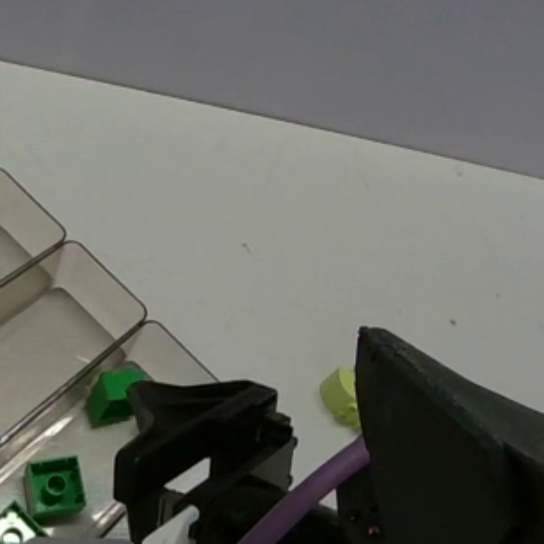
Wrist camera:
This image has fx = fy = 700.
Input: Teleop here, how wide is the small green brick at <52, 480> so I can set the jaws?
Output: Roughly 3.3 centimeters.
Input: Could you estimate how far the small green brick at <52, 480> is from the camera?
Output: Close to 43.2 centimeters.
